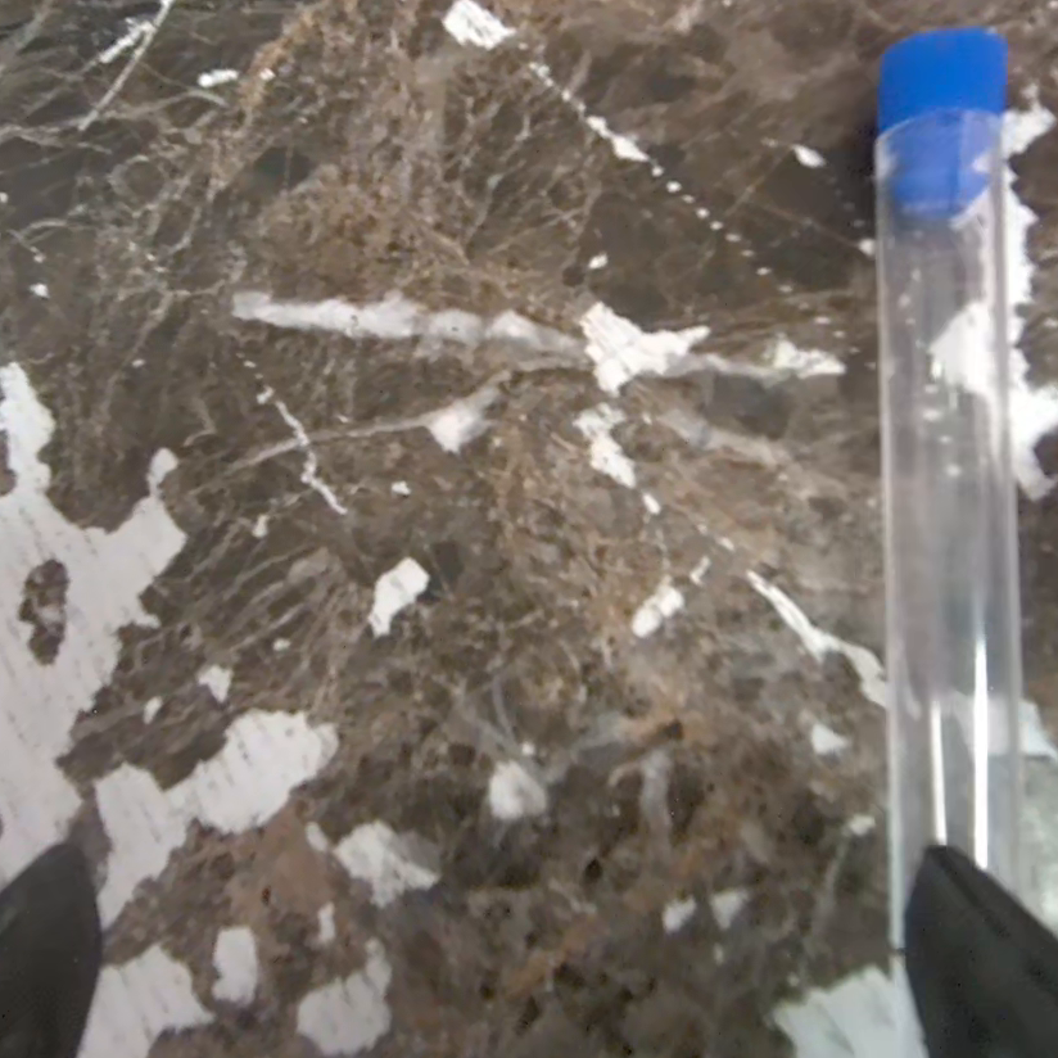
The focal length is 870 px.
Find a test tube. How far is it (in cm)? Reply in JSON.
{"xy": [949, 560], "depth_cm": 11.5}
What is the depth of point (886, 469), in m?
0.118
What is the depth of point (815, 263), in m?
0.125
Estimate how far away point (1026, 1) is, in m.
0.125
